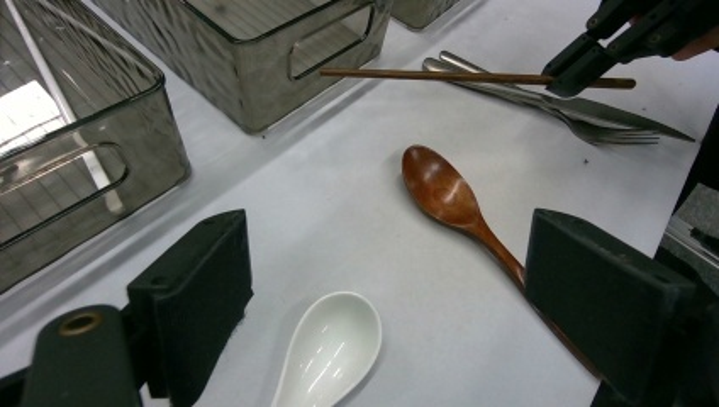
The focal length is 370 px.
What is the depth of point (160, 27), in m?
0.25
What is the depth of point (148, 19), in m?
0.25
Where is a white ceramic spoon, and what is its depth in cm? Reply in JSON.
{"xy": [328, 351], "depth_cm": 18.6}
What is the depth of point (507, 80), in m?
0.27
